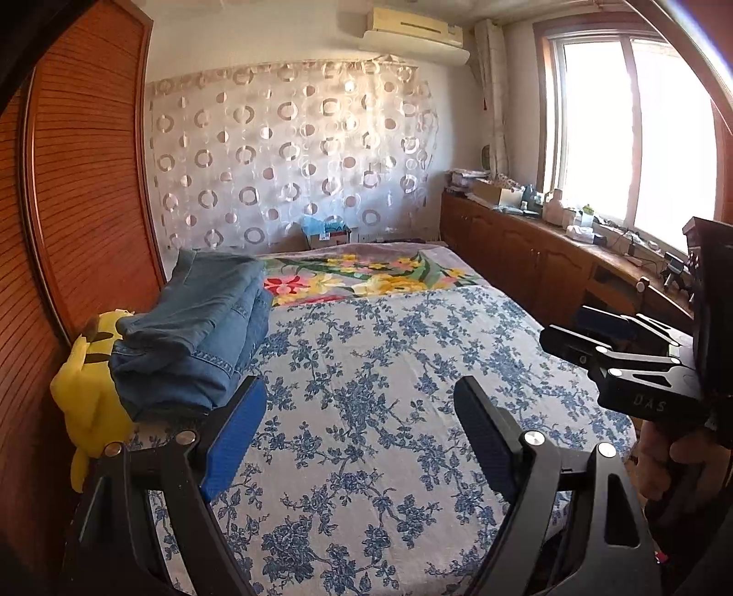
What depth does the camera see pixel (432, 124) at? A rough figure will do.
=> about 1.84 m
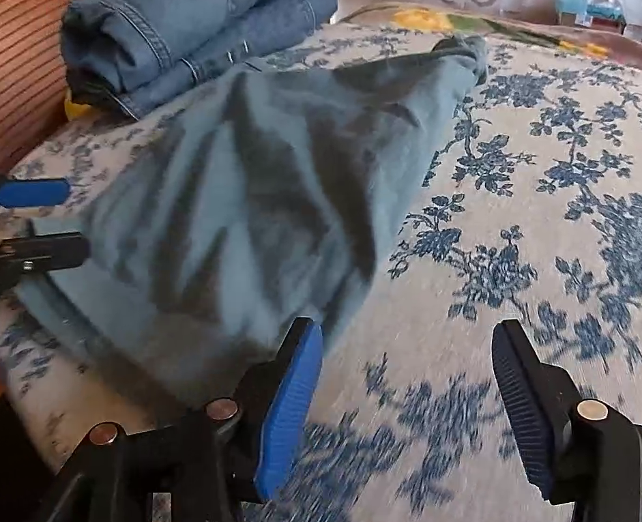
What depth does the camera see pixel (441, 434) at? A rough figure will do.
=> about 0.13 m
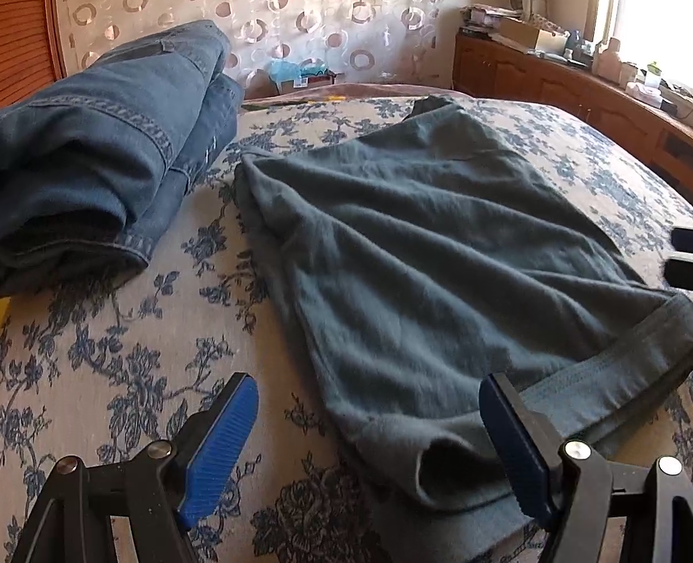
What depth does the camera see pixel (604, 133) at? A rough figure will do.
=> about 1.11 m
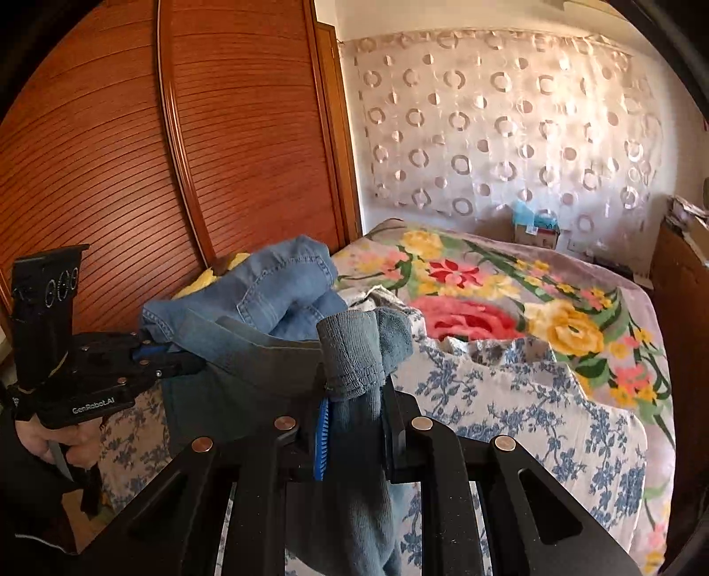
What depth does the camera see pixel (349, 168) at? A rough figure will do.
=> about 1.96 m
